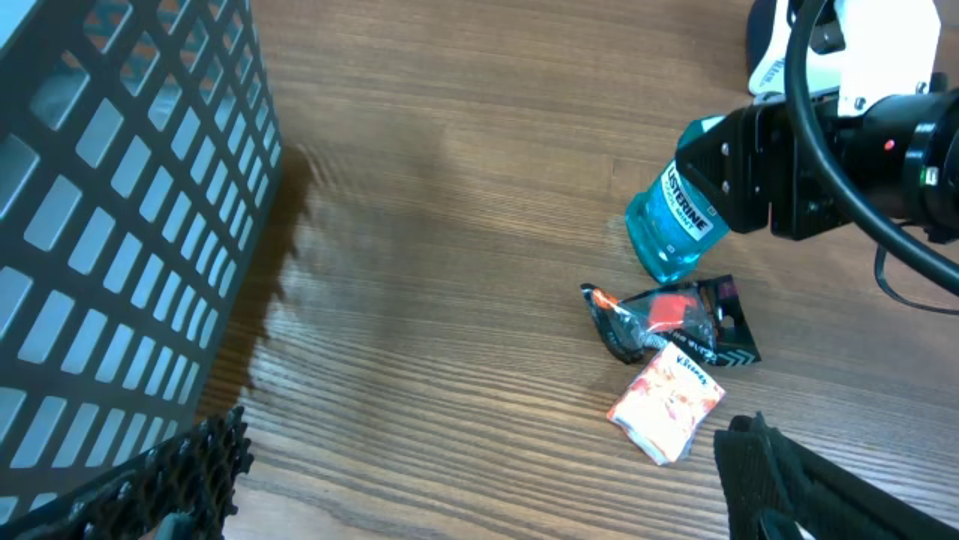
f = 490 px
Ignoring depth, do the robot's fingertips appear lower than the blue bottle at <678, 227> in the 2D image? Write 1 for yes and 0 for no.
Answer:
1
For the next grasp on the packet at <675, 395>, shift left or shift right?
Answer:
right
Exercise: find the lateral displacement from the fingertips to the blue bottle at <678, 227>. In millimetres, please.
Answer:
right by 146 millimetres
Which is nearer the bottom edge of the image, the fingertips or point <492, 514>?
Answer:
point <492, 514>
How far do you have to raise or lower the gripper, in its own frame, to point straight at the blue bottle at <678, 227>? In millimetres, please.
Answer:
down by 56 millimetres
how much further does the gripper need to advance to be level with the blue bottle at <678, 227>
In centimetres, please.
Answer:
about 26.7 centimetres
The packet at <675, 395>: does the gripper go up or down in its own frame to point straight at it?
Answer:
down
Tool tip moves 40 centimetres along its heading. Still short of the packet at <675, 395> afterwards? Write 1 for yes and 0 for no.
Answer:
0
